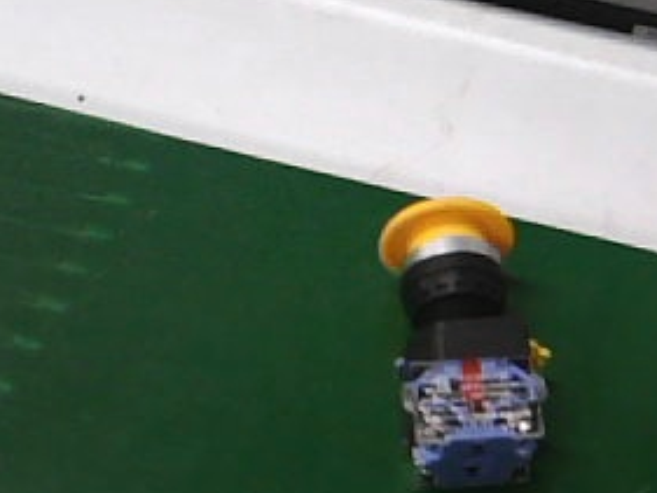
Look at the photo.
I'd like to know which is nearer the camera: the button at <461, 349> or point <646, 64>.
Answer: The button at <461, 349>
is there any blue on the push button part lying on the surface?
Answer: yes, the block at its lower end is blue.
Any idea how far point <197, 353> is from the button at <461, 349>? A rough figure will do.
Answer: 8 centimeters
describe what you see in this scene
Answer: a push button switch with a yellow mushroom-shaped head, a black collar and a blue block at its base is lying on a green surface. a white strip or edge runs diagonally across the top, with something dark in the top right corner. there are some faint light streaks on the green at the left.
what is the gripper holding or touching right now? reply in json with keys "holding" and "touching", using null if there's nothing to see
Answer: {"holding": null, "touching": null}
